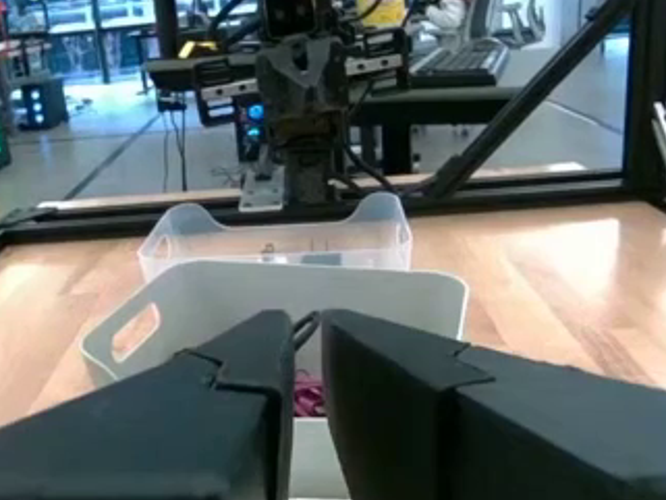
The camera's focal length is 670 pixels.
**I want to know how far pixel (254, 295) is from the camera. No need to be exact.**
46 centimetres

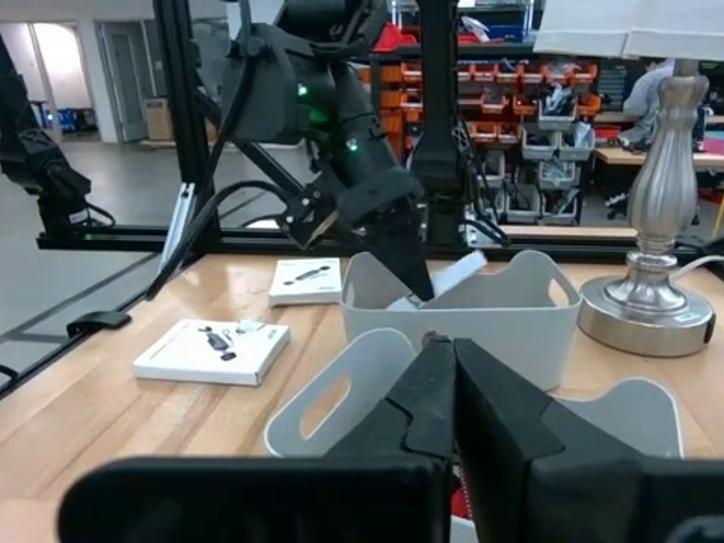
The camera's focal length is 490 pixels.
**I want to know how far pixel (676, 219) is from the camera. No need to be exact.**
43 centimetres

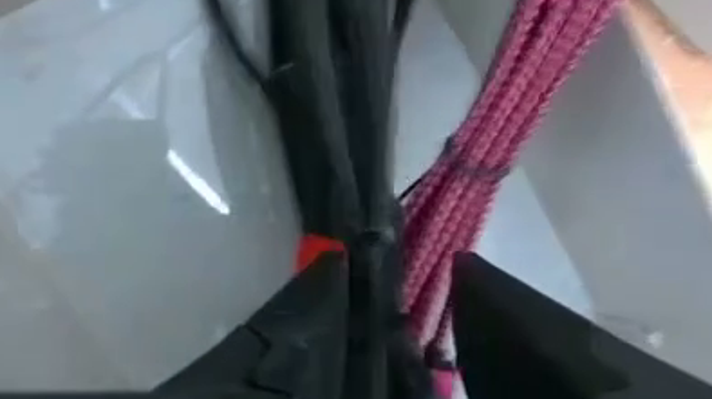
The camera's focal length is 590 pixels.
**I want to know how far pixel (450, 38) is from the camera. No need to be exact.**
18 centimetres

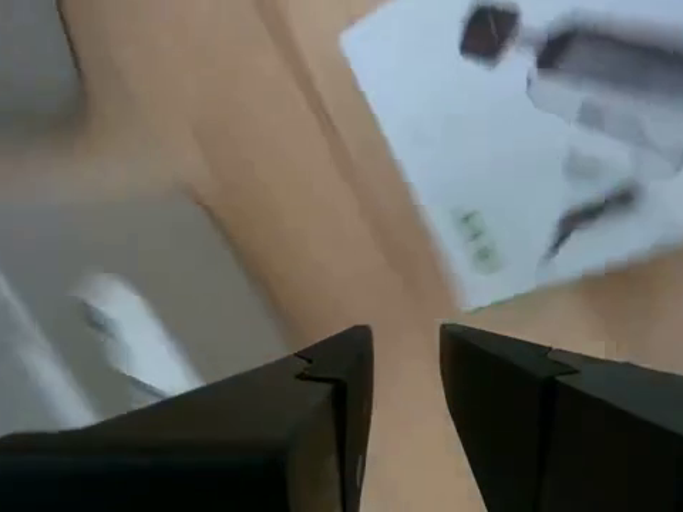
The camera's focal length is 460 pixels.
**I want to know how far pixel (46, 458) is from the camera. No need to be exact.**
4 centimetres

